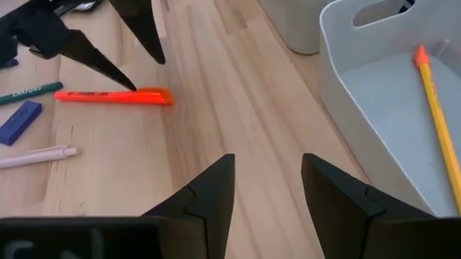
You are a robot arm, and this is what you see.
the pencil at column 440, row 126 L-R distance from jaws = Right 141 millimetres
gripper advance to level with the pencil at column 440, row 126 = 89 millimetres
